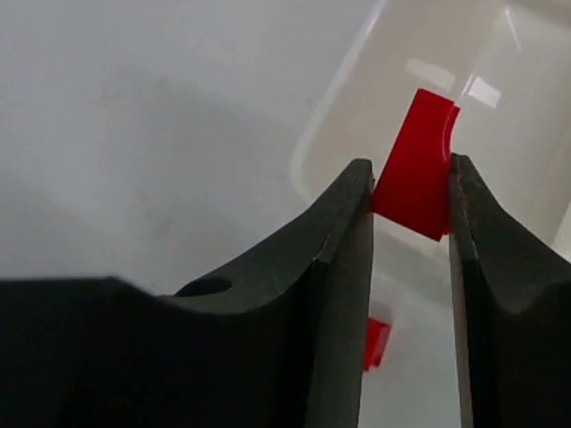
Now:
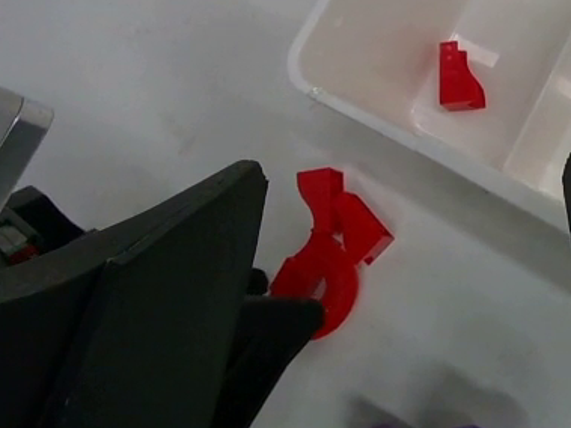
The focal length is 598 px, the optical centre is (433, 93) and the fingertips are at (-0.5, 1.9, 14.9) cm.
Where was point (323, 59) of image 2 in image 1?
[331, 150]
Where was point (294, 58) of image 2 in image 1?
[303, 147]
